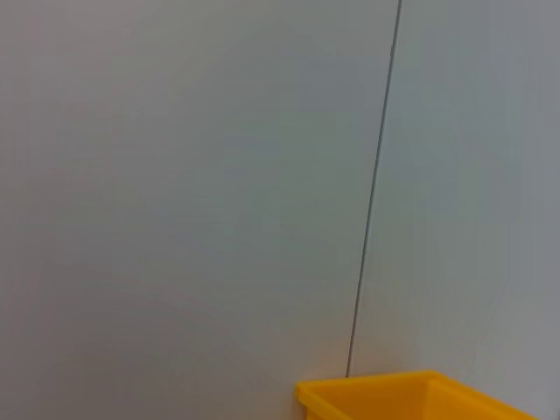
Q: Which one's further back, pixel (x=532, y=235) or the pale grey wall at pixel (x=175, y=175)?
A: pixel (x=532, y=235)
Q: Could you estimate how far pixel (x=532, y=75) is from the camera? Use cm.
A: 53
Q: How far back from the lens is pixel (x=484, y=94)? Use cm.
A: 49
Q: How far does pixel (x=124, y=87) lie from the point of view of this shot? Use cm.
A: 29
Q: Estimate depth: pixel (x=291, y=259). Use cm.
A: 38
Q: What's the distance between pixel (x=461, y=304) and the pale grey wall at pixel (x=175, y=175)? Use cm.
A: 32
